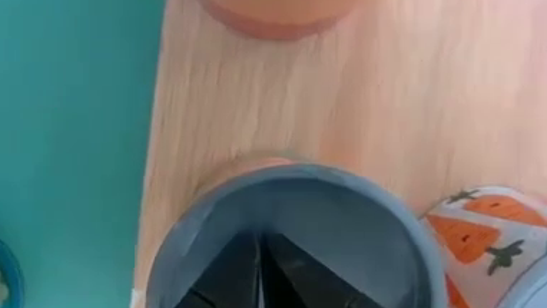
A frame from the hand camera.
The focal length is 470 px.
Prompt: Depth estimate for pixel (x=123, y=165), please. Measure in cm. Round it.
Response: Its depth is about 19 cm.

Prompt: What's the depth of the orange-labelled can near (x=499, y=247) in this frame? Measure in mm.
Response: Roughly 117 mm from the viewpoint.

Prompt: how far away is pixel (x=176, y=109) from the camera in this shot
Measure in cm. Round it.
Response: Approximately 15 cm.

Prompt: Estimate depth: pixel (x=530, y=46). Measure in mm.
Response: About 154 mm.

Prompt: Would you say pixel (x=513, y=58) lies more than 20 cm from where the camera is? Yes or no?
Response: no

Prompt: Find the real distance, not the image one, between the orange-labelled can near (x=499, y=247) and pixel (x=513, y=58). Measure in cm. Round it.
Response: Roughly 7 cm.

